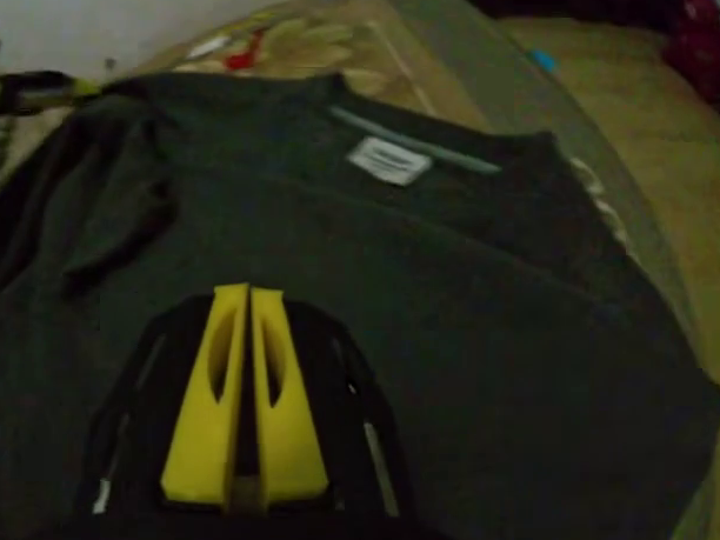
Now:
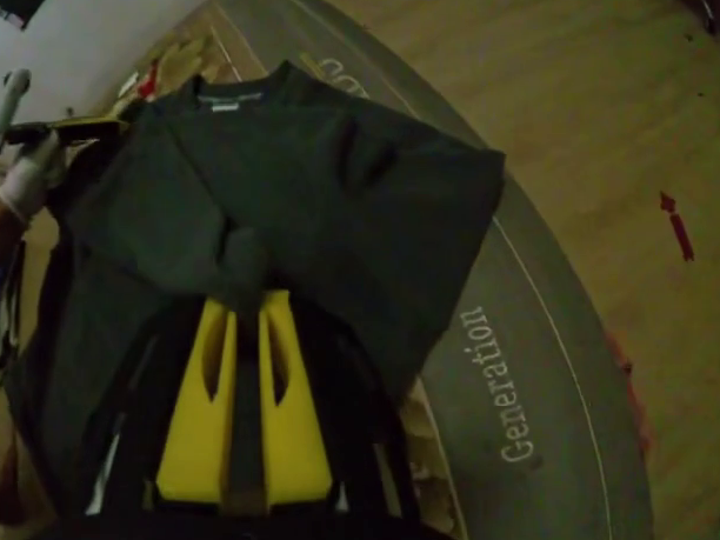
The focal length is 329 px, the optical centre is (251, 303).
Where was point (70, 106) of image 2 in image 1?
[112, 57]
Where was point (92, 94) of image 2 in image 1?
[143, 51]
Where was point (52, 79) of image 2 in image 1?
[106, 22]
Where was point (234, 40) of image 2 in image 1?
[412, 30]
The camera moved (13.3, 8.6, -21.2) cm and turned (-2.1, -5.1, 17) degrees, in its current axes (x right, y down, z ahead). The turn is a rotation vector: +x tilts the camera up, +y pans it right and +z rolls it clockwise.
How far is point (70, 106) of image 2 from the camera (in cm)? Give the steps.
Match in image 1: (112, 57)
Lens distortion: too large to triangulate
Depth ≈ 192.6 cm
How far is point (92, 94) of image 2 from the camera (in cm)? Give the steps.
Match in image 1: (143, 51)
Lens distortion: too large to triangulate
Depth ≈ 191.8 cm
